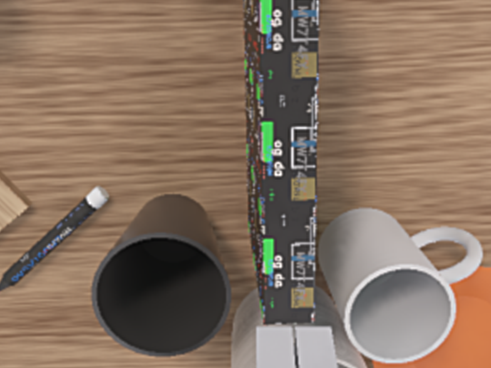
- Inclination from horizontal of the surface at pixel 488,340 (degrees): 0 degrees
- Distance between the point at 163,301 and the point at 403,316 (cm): 17.3 centimetres
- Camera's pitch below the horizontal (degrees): 72 degrees
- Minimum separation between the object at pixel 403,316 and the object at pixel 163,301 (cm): 7.4 centimetres
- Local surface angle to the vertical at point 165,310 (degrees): 7 degrees
